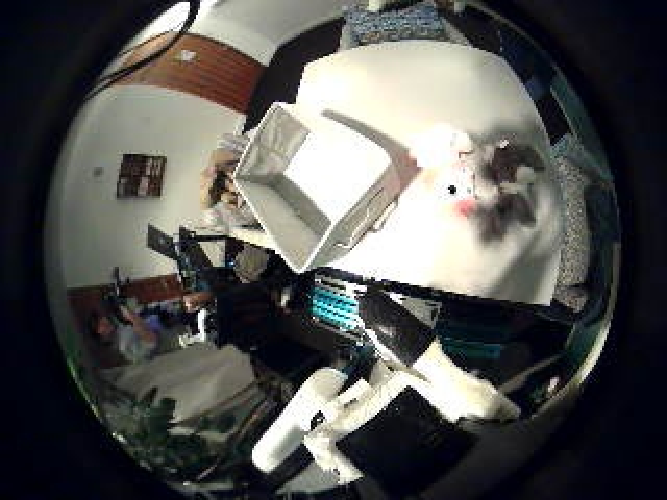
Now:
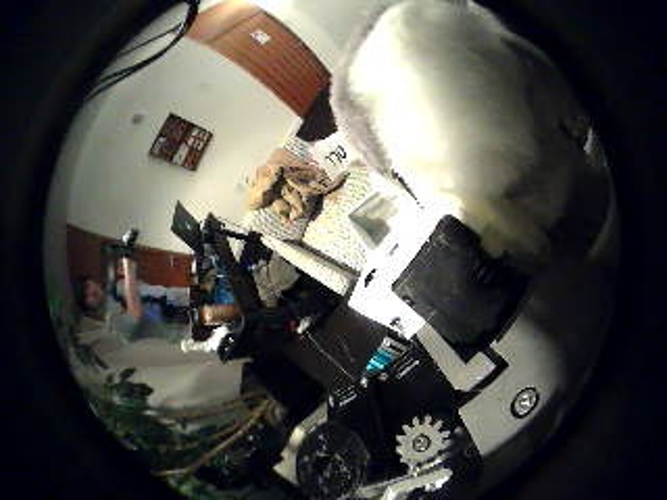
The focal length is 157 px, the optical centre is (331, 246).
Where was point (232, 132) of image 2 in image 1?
[183, 149]
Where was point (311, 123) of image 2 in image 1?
[252, 115]
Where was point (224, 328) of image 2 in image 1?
[203, 310]
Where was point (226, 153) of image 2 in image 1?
[182, 169]
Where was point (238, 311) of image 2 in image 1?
[212, 293]
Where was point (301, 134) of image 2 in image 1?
[246, 127]
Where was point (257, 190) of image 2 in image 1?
[204, 190]
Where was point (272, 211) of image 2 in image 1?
[223, 204]
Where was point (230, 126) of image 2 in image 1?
[179, 144]
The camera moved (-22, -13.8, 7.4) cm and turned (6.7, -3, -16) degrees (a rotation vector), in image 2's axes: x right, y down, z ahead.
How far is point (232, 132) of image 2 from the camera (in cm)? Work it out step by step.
In image 1: (183, 149)
Lens distortion: too large to triangulate
Depth: about 158.4 cm
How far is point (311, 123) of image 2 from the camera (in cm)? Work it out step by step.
In image 1: (252, 115)
Lens distortion: too large to triangulate
Depth: about 214.3 cm
